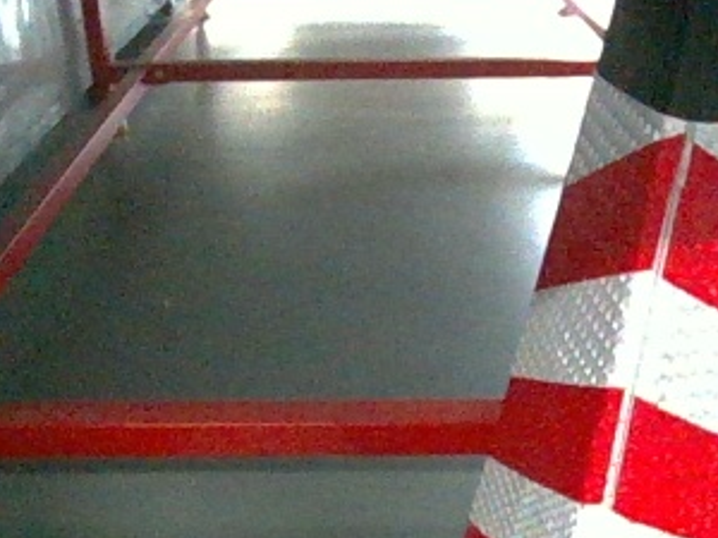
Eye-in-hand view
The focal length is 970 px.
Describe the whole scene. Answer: A smooth grey surface stretches away from the camera, with red bars crossing it and another running along its left side. Bright light reflects off the far part of the surface. On the right, close to the camera, is a tapering object with red and silvery-white reflective bands and a black section above them.
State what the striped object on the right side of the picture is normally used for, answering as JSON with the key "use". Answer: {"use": "warning people or traffic of a hazard or marking off an area"}
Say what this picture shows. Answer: A red-and-white striped, cone-like object with a black upper part stands at the right, in front of a grey surface bordered and crossed by red bars.
From the camera, how far is the red-and-white striped traffic cone at (673, 474) in m? Answer: approx. 0.486 m
